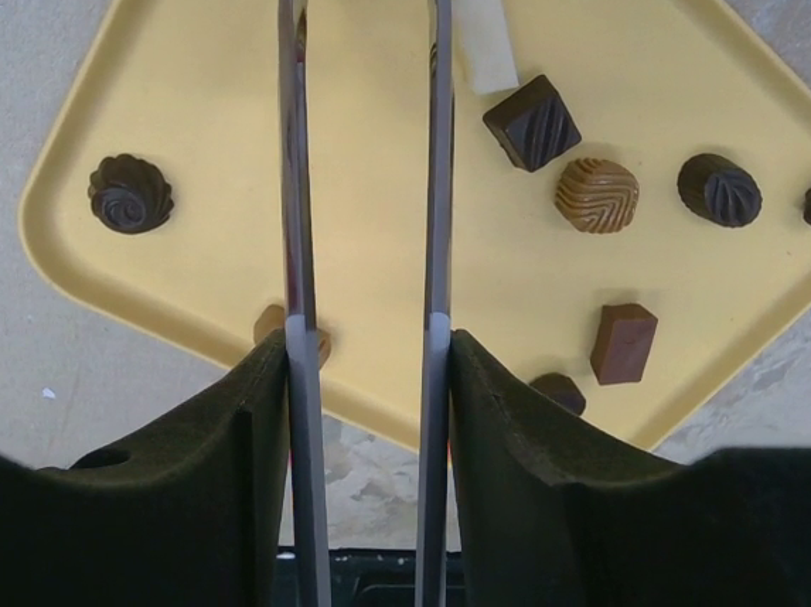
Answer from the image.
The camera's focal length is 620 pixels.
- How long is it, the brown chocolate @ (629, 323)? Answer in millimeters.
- It measures roughly 38mm.
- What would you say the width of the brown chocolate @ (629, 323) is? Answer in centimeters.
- That'd be about 2.3cm.
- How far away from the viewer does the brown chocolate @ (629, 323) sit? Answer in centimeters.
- Roughly 26.7cm from the viewpoint.
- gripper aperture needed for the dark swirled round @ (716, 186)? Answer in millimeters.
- Around 23mm across.
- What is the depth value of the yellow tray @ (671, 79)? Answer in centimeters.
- The yellow tray @ (671, 79) sits about 23.1cm away.
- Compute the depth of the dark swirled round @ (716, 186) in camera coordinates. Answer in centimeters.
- It's about 24.0cm away.
